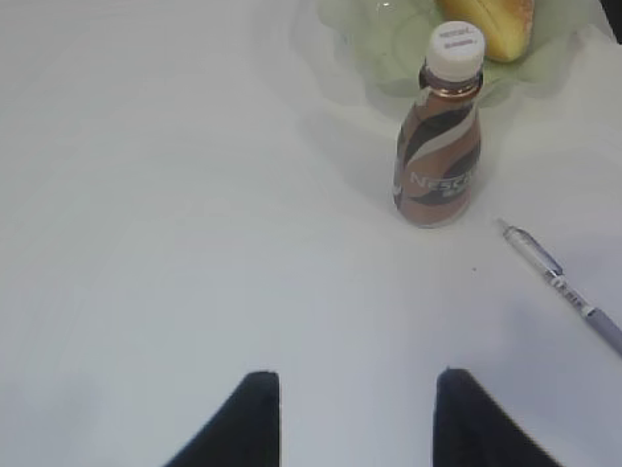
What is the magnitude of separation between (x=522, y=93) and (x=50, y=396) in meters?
0.43

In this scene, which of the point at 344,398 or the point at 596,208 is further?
the point at 596,208

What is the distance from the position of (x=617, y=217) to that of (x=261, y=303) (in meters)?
0.27

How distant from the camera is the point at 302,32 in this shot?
59.5 cm

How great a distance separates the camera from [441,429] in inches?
4.29

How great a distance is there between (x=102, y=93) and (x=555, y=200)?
1.265ft

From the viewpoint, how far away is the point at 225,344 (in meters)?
0.45

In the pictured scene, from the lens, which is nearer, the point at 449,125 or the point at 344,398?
the point at 449,125

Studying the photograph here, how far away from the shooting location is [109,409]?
1.431 feet

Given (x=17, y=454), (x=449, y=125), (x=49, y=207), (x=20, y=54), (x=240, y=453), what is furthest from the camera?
(x=20, y=54)

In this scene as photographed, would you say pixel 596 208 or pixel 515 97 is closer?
pixel 596 208

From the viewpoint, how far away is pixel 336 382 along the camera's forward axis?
432mm

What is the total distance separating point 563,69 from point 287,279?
0.30 m

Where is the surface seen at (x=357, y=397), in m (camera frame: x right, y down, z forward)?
(0.031, 0.108, 0.427)

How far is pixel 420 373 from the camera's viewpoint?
43.1 centimetres

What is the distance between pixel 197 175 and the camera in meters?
0.52

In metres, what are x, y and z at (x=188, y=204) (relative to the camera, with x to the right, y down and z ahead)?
(-0.095, -0.022, 0.511)

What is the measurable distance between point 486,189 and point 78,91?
0.35 metres

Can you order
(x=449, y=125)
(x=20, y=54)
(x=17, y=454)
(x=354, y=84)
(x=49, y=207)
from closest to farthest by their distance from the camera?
(x=449, y=125) → (x=17, y=454) → (x=49, y=207) → (x=354, y=84) → (x=20, y=54)

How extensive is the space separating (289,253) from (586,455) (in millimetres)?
241

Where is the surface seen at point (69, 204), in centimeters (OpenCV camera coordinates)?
(-18.7, -2.2, 51.8)

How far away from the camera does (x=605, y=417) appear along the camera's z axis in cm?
40.9

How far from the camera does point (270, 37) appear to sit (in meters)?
0.59
